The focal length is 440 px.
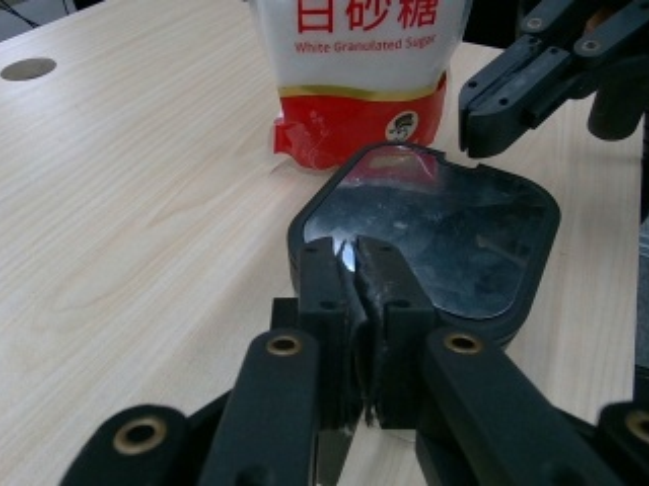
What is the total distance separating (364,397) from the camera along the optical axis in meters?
0.083

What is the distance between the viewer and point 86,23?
0.490 m

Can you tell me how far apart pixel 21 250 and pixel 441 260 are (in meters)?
0.243

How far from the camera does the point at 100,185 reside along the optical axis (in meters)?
0.288

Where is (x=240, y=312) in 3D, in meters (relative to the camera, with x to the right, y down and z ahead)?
(-0.043, 0.035, 0.220)

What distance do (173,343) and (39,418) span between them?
6.1cm

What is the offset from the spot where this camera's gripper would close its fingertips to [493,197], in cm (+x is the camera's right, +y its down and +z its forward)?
(4.7, -2.2, 2.5)

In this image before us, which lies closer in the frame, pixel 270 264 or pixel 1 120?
pixel 270 264

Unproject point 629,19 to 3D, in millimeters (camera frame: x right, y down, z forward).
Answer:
(108, -80, 159)

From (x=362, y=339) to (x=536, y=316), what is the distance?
6.87 inches

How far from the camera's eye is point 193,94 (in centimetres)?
37.6

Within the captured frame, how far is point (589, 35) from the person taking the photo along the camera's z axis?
161 millimetres

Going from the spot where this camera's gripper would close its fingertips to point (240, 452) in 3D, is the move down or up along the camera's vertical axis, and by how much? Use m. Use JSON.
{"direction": "down", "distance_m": 0.017}

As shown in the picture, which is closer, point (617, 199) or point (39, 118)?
point (617, 199)

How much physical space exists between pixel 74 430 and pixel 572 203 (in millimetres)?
301

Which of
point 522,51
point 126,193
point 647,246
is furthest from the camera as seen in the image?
point 647,246

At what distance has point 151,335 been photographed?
0.211 metres

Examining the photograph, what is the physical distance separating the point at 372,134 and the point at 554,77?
12.1 centimetres

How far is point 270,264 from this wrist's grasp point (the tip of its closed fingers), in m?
0.134

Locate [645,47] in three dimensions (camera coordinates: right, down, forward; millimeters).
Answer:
(115, -70, 160)

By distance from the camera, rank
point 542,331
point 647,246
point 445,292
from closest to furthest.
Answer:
point 445,292 → point 542,331 → point 647,246

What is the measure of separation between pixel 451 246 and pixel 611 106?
175 mm

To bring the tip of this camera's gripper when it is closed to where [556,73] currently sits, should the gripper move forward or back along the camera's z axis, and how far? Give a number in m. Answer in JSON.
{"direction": "forward", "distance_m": 0.044}

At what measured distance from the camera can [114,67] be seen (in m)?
0.410

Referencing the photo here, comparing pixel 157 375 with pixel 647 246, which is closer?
pixel 157 375

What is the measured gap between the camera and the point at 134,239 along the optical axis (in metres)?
0.254

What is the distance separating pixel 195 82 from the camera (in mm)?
392
